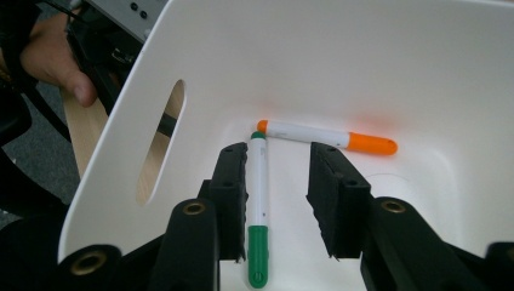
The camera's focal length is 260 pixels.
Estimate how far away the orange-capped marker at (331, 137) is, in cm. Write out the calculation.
Actual size ~ 13.9 cm
Endpoints: (257, 125), (397, 148)
Size in the image = sqrt((397 - 257)**2 + (148 - 125)**2) = 142 px
Depth = focal length * actual size / size in the image = 260 * 13.9 / 142 = 25.5 cm
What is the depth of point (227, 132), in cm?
27.4
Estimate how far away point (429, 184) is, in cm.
25.5
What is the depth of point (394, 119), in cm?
25.0
